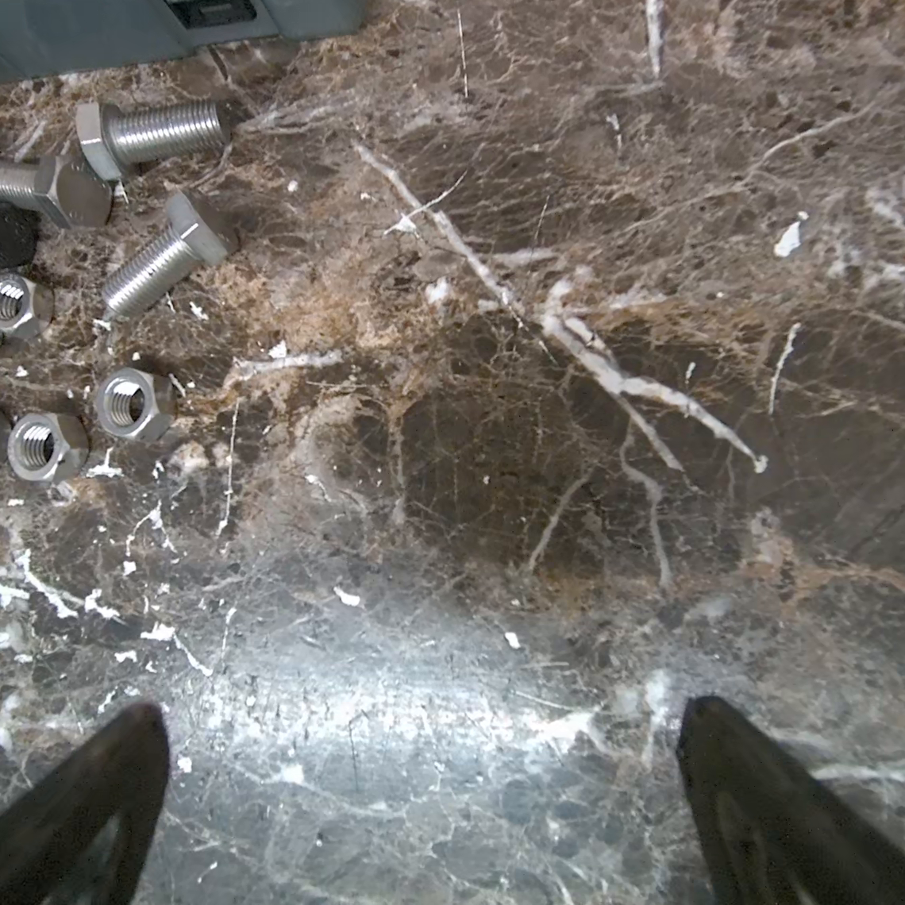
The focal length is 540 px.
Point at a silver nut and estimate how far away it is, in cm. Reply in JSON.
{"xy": [133, 397], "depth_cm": 20.4}
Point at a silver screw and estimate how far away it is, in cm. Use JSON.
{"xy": [197, 241], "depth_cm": 18.4}
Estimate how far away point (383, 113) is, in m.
0.198
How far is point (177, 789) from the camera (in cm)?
19.3
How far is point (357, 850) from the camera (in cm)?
18.0
